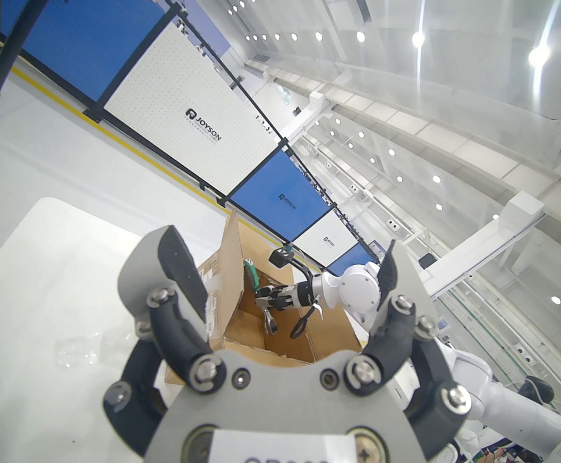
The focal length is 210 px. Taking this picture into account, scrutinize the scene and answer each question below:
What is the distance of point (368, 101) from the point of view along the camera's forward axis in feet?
23.099

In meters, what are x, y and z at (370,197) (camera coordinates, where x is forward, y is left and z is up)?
(8.118, -3.308, 1.319)

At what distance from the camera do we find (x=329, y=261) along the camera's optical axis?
470.0 centimetres

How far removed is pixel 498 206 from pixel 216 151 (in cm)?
731.1

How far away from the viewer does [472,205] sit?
6163 millimetres

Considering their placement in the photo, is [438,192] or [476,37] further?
[438,192]

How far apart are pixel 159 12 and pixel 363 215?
26.265 ft

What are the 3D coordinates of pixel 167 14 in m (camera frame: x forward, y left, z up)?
(1.514, 0.947, 1.731)

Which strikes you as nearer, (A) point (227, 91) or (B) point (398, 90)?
(A) point (227, 91)

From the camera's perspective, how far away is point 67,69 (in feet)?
4.991

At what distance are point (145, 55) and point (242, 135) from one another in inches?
41.85

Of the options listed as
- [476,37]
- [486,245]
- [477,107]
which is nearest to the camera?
[476,37]

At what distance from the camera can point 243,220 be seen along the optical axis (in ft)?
10.145

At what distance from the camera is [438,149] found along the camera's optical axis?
5795 millimetres

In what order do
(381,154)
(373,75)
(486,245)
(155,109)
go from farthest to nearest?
(381,154) → (373,75) → (486,245) → (155,109)

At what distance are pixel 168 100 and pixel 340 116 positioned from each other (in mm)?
7909

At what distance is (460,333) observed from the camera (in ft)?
23.635

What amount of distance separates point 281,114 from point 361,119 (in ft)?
10.290

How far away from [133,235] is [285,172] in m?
2.486

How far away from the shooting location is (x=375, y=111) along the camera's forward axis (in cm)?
683.7

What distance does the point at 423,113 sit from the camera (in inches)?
238.59

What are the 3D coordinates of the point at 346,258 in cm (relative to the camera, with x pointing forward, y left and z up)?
(485.2, -142.5, -61.6)

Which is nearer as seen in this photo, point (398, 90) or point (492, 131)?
point (492, 131)
